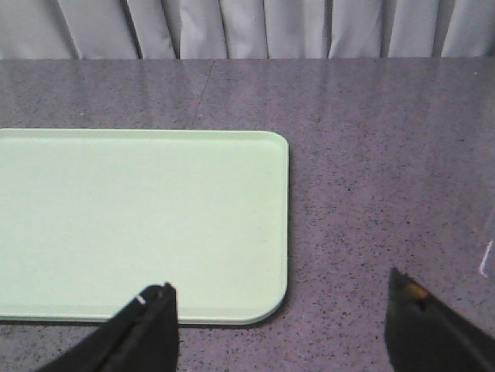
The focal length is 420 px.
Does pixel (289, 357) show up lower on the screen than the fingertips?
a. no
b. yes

b. yes

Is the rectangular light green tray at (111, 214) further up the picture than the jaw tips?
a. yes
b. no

a. yes

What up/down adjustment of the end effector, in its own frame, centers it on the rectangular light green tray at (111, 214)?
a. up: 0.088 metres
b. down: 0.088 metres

b. down: 0.088 metres

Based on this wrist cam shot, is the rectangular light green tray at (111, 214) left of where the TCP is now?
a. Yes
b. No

a. Yes

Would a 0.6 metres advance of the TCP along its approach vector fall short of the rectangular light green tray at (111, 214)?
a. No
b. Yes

a. No

